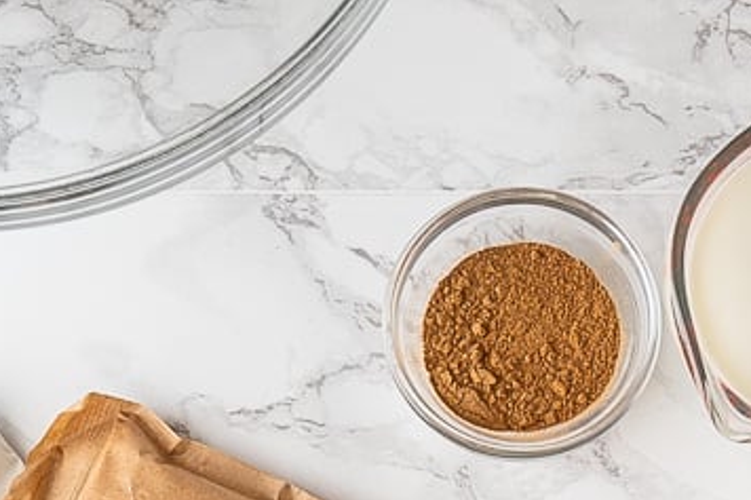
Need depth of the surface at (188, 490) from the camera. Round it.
It's about 0.79 m away.
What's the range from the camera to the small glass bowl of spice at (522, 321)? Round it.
It's 0.80 m away.
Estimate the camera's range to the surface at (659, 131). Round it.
The depth is 0.81 m.
